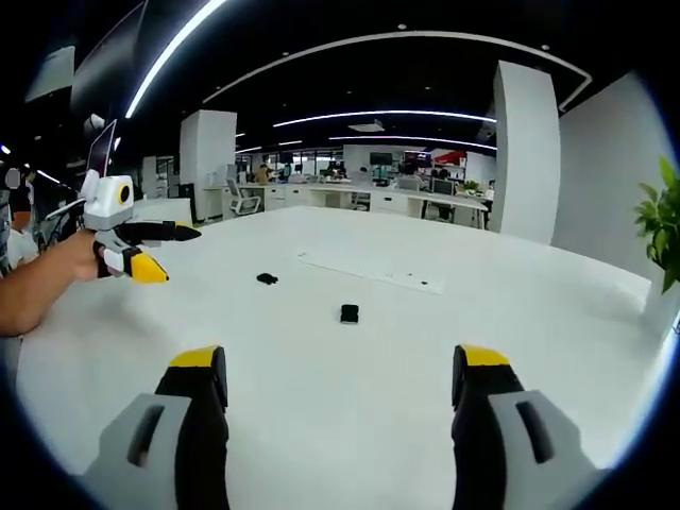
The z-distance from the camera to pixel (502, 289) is 30.4cm.
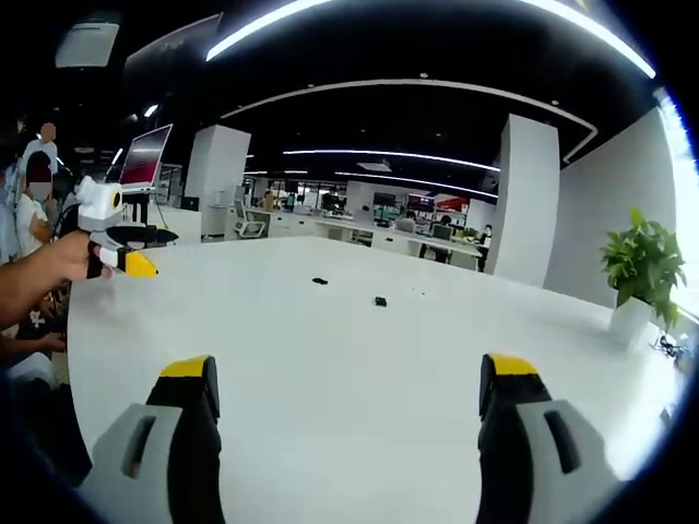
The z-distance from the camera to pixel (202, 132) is 397.7cm.
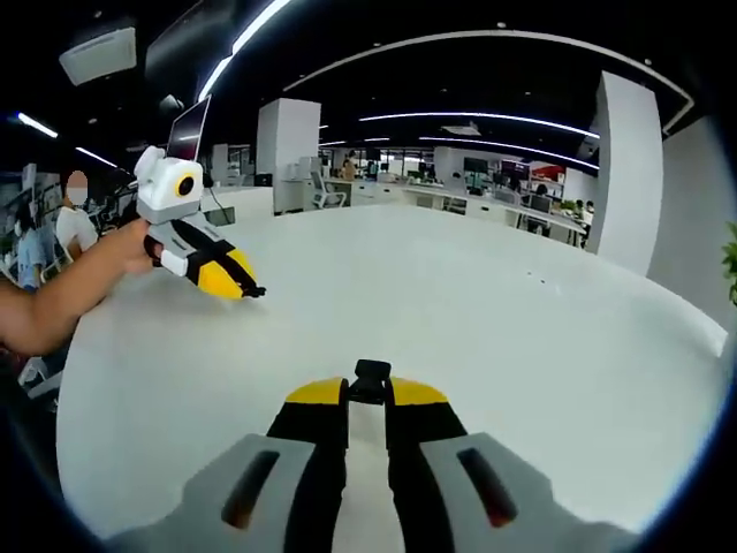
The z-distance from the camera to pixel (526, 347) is 19.2cm.
